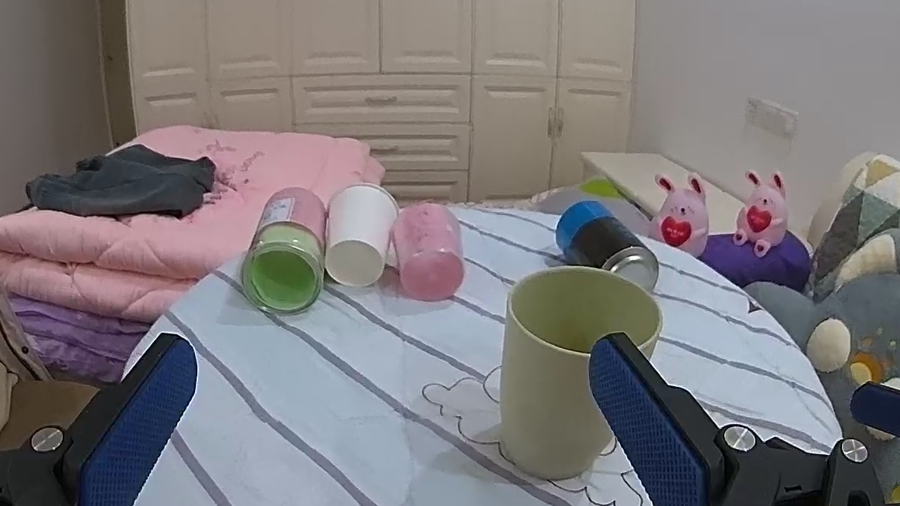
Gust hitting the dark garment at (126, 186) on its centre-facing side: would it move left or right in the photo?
Left.

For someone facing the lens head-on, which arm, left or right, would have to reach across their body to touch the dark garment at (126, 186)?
Left.

